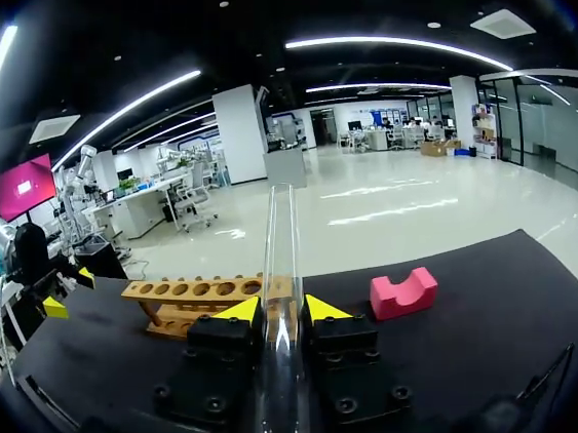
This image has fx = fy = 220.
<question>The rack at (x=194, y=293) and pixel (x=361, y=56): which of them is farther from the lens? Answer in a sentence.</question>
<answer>Looking at the rack at (x=194, y=293) and pixel (x=361, y=56), the one further back is pixel (x=361, y=56).</answer>
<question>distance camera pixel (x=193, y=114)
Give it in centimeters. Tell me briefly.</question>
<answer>Looking through the camera, pixel (x=193, y=114) is about 504 cm away.</answer>
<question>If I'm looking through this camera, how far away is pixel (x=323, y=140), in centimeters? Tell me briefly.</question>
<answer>The camera depth at pixel (x=323, y=140) is 551 cm.</answer>
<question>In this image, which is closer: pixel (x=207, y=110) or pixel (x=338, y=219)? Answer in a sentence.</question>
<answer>In the depth comparison of pixel (x=207, y=110) and pixel (x=338, y=219), the closer one is pixel (x=338, y=219).</answer>
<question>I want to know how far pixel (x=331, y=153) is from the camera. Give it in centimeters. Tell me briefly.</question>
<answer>Looking through the camera, pixel (x=331, y=153) is about 545 cm away.</answer>
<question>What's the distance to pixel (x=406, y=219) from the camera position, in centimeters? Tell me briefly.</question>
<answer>Pixel (x=406, y=219) appears at a camera distance of 212 cm.</answer>
